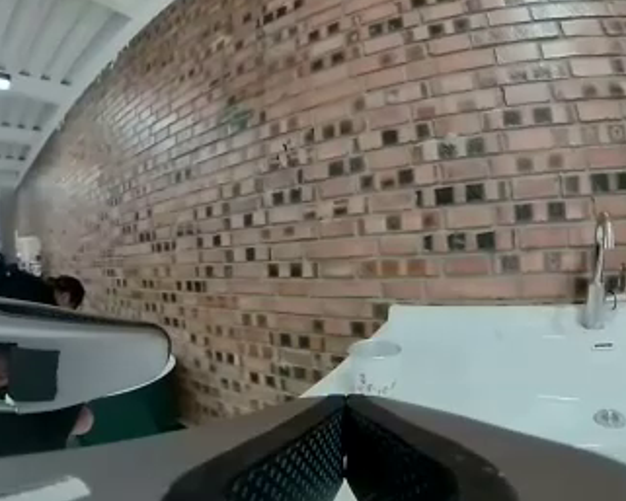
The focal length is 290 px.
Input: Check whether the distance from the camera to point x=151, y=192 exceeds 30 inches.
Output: Yes.
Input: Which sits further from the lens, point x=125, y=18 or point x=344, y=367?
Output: Point x=125, y=18.
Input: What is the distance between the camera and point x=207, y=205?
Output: Approx. 46.0 inches.
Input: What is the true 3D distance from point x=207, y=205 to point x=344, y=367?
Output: Approx. 36.6 inches.
